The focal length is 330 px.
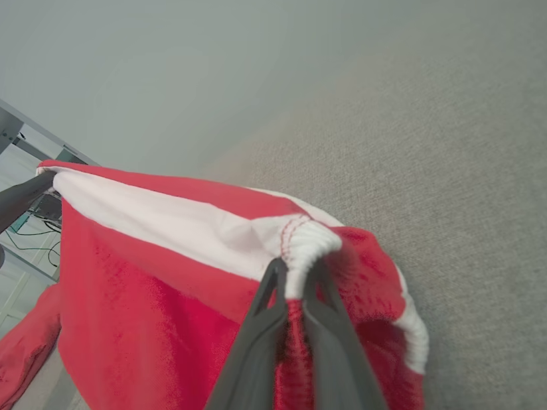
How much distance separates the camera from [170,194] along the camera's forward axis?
0.184 m

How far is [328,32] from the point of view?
1.508 feet

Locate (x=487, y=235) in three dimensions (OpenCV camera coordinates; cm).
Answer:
(8.1, 1.1, 11.7)

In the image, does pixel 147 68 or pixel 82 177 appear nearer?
pixel 82 177

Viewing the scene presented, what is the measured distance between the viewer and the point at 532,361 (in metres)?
0.086

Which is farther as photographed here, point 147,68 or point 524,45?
point 147,68

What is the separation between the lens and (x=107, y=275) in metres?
0.210

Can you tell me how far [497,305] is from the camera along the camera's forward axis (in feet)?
0.330

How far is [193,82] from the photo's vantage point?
654 millimetres

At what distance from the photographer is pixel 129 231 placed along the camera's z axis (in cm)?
18.9

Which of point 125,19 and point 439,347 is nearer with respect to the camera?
point 439,347

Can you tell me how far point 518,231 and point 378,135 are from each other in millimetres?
108

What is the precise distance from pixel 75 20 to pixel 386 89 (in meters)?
0.643

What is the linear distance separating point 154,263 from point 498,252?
0.151 m

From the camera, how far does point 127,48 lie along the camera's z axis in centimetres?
65.6

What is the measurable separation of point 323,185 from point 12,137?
1577mm

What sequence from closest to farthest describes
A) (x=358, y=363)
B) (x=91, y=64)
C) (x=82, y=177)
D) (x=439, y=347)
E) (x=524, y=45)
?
(x=358, y=363) < (x=439, y=347) < (x=524, y=45) < (x=82, y=177) < (x=91, y=64)

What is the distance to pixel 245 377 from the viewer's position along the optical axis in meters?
0.061

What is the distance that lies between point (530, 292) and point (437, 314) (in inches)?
1.18

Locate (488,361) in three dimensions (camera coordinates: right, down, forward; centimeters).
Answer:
(6.7, 4.9, 9.3)

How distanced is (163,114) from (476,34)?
65.5 centimetres

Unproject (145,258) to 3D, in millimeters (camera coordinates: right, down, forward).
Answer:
(-67, 28, 172)

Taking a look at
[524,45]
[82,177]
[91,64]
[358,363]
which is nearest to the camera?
[358,363]
